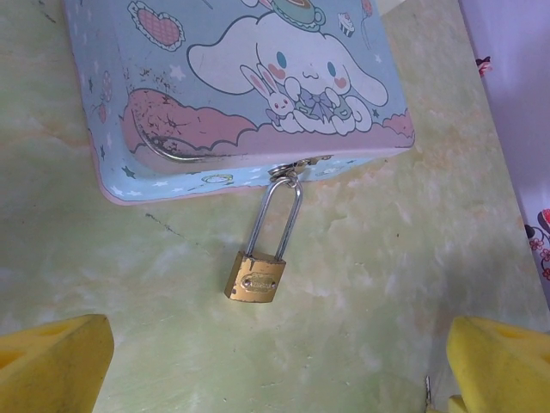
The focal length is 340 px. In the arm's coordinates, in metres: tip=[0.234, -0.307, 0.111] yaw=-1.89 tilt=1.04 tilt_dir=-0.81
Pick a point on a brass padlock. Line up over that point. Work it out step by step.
Brass padlock: pixel (256, 273)
Going straight down, the gripper lands at: (159, 317)
Error right in the picture ~ 0.043 m
Error up in the picture ~ 0.025 m
Picture right, in the arm's axes = (cos(yaw), sin(yaw)) = (cos(-1.89), sin(-1.89)) = (-0.314, -0.949)
Picture up, in the arm's axes = (-sin(yaw), cos(yaw)) = (0.949, -0.314)
Move = error right * picture right + error up * picture up = 0.043 * (-0.314, -0.949) + 0.025 * (0.949, -0.314) = (0.010, -0.049) m
Target = tip + move = (0.234, -0.307) + (0.010, -0.049) = (0.244, -0.356) m
Length of the move = sqrt(0.010**2 + (-0.049)**2) = 0.050 m
Already lined up (within 0.02 m)? 0.050 >= 0.02, so no
